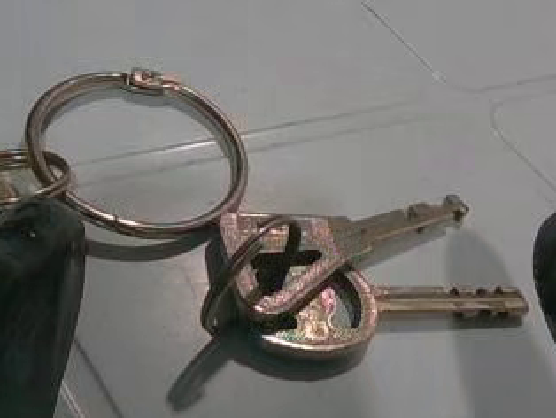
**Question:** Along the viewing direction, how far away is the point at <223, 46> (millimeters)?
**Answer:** ~152 mm

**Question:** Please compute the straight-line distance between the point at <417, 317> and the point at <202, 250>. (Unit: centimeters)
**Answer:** ~3.8 cm

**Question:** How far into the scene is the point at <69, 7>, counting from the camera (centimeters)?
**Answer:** ~14.6 cm

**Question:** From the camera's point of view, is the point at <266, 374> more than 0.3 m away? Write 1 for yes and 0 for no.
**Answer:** 0

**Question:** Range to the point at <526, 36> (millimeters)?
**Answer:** ~189 mm

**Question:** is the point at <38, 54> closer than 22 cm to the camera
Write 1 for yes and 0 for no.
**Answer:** 1

